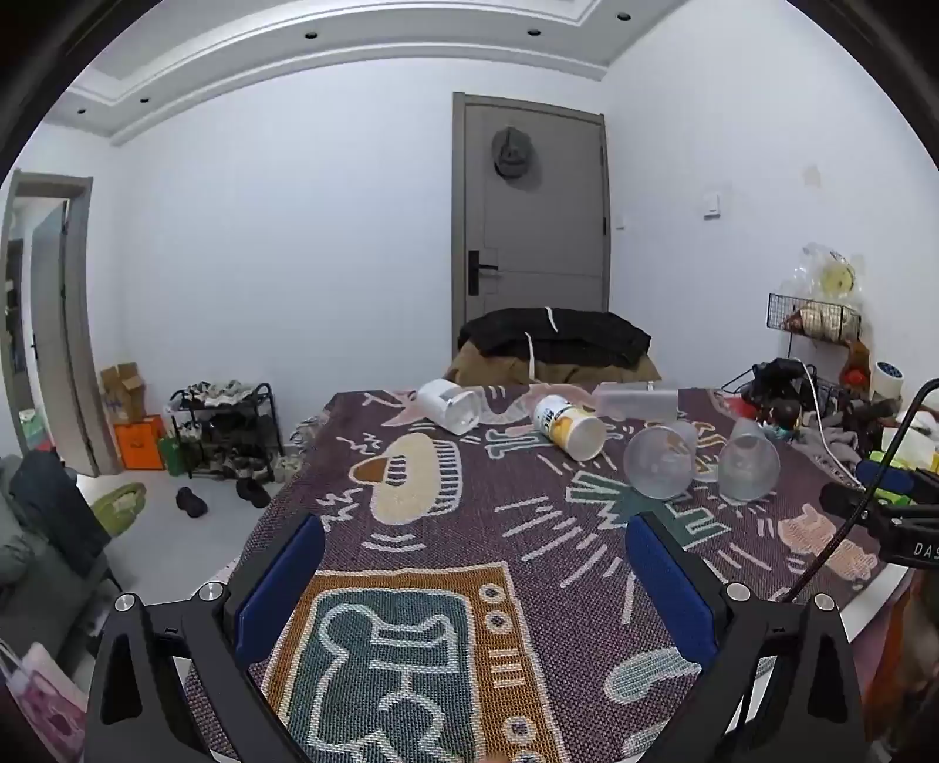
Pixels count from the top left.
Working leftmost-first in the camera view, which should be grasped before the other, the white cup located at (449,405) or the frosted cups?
the white cup
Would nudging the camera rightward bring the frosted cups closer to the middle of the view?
yes
